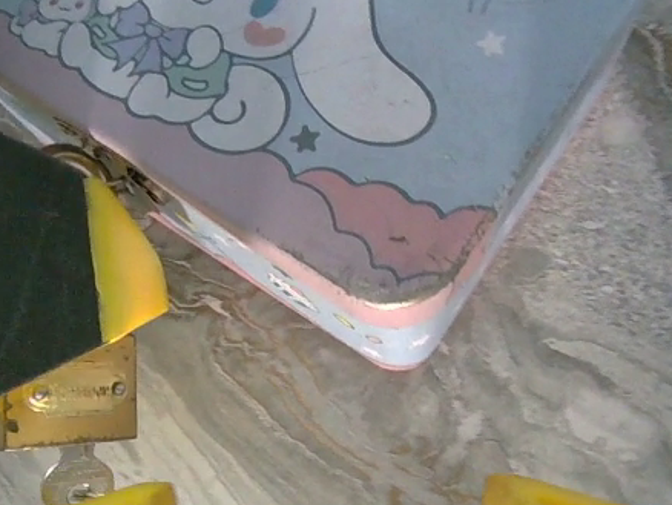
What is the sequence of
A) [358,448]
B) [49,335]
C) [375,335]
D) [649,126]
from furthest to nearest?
[649,126]
[358,448]
[375,335]
[49,335]

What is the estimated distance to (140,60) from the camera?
0.424 feet

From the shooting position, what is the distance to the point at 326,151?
11.6 centimetres

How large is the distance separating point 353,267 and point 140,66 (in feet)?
0.21

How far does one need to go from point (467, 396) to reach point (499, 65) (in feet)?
0.30

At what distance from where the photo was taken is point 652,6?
0.688 ft

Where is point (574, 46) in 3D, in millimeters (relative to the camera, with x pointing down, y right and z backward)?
(-39, 46, -117)

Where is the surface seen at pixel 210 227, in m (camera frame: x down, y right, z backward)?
(-0.005, -0.026, -0.126)

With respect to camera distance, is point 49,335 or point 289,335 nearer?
point 49,335

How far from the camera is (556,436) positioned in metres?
0.16

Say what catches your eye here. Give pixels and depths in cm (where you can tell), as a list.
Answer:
- padlock (69, 398): 13.4 cm
- pastel tin (338, 52): 12.4 cm
- key (74, 485)

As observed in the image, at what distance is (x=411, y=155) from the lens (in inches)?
4.45

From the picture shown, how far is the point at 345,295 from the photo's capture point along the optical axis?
0.346 ft

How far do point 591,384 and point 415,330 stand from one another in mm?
75

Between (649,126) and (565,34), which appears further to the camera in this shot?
(649,126)

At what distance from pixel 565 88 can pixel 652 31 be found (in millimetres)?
120

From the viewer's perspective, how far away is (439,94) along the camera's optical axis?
117mm

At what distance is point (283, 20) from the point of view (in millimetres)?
128
